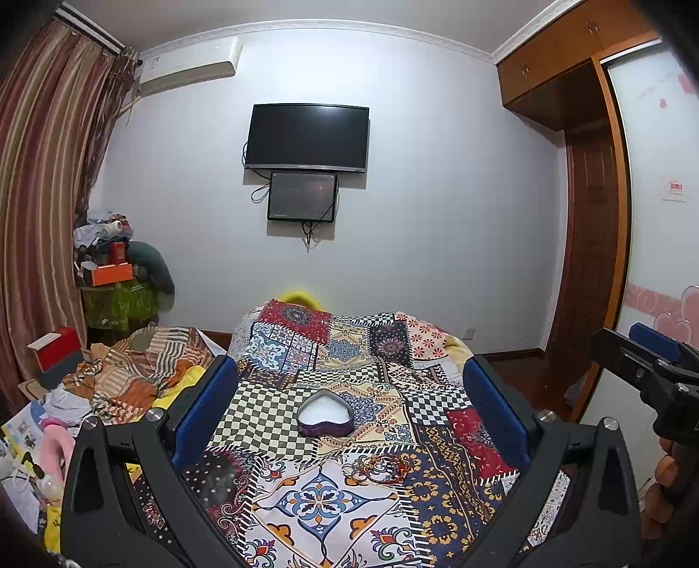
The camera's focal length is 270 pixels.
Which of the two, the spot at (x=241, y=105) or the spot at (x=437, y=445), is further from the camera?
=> spot at (x=241, y=105)
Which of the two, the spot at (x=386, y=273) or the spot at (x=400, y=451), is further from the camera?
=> spot at (x=386, y=273)
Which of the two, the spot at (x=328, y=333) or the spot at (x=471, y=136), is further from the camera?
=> spot at (x=471, y=136)
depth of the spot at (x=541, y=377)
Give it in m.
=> 1.61
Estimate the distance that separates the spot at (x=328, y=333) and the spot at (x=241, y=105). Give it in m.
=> 1.56
